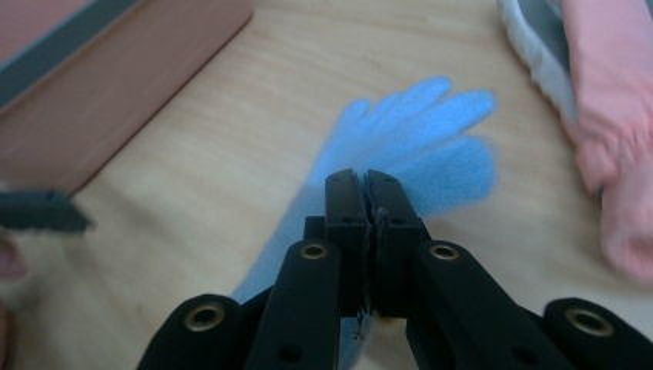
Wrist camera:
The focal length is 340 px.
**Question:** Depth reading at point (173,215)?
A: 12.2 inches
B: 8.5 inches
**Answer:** B

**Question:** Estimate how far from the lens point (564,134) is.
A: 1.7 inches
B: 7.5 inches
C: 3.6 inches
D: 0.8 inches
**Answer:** B

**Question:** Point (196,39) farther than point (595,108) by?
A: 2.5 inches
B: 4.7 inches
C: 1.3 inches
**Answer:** B

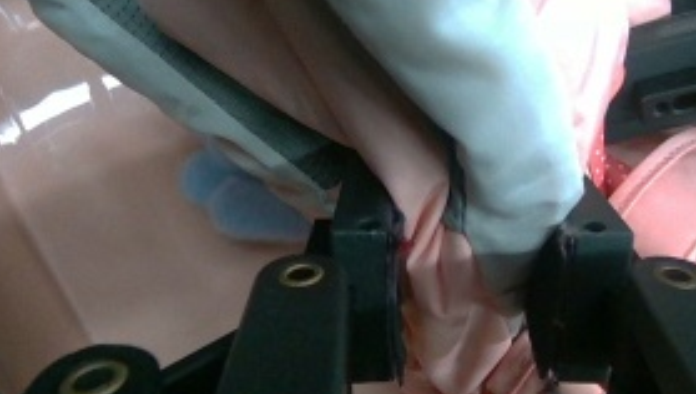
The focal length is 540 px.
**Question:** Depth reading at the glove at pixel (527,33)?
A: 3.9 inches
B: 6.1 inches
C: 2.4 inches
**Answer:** C

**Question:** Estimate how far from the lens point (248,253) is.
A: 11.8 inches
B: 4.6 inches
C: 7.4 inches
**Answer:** C

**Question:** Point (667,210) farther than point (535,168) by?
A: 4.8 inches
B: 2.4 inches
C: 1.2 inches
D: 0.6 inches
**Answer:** C

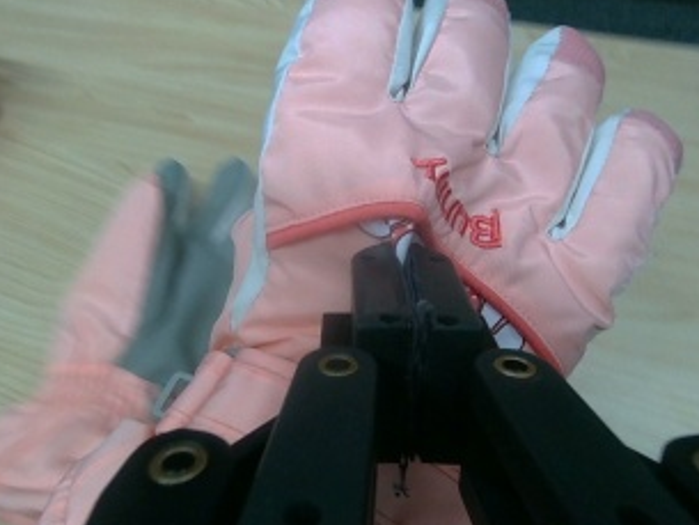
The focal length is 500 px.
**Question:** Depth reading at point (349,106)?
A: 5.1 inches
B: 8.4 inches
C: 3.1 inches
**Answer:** A

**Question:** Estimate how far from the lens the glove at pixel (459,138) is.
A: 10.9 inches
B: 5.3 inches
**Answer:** B

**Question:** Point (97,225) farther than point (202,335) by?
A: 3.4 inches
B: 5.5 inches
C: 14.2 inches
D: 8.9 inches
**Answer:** A

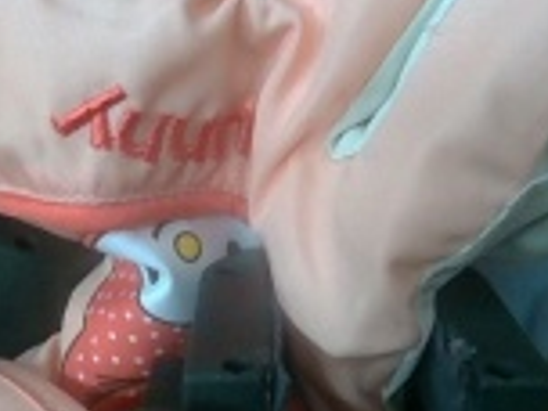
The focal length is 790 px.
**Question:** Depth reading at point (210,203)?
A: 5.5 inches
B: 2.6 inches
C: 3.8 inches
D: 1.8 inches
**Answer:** C

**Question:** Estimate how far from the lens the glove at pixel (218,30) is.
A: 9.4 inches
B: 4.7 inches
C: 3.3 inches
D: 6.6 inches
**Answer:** C

